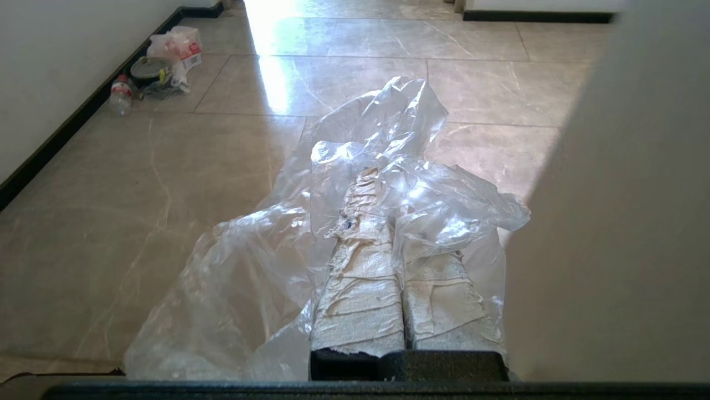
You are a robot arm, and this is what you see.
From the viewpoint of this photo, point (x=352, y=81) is 1.34 m away.
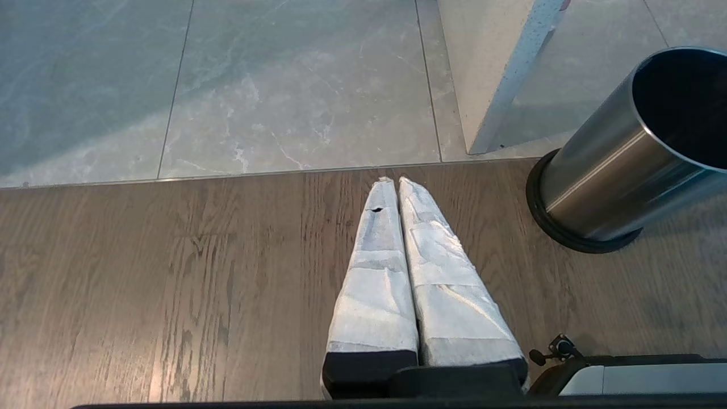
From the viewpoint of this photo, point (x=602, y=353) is 0.64 m away.
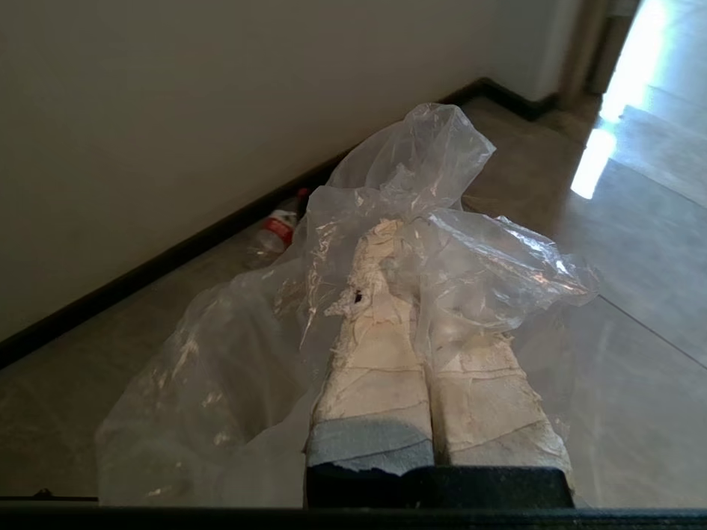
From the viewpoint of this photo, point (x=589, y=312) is 0.84 m away.
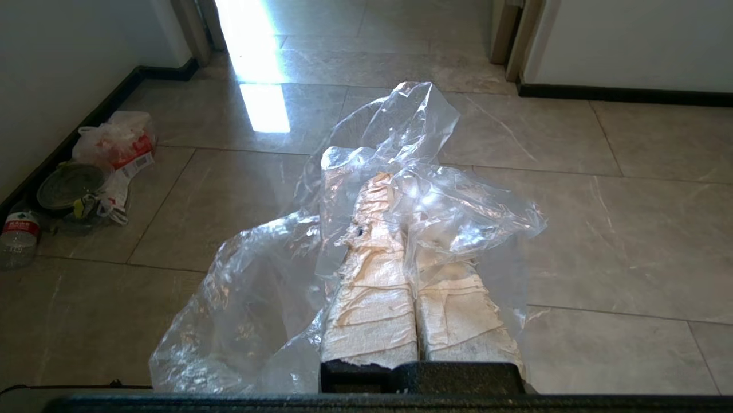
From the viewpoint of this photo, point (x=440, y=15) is 1.69 m away.
